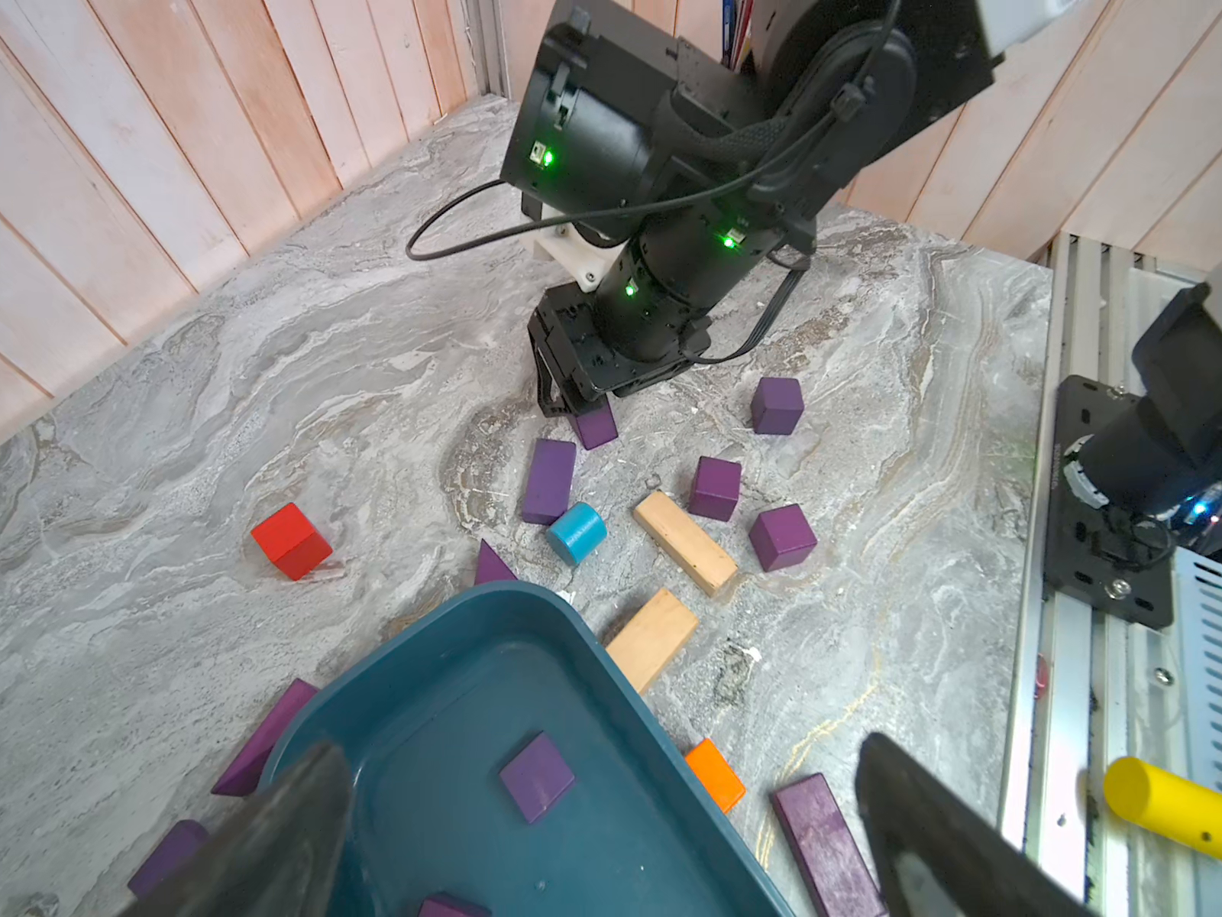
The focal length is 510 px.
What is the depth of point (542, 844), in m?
0.264
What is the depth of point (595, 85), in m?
0.191
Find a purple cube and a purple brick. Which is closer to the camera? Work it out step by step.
Purple cube: pixel (785, 539), depth: about 32.7 cm
Purple brick: pixel (535, 775), depth: about 26.7 cm
Depths: 26.7 < 32.7
Closer to the camera: purple brick
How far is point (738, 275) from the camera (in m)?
0.246
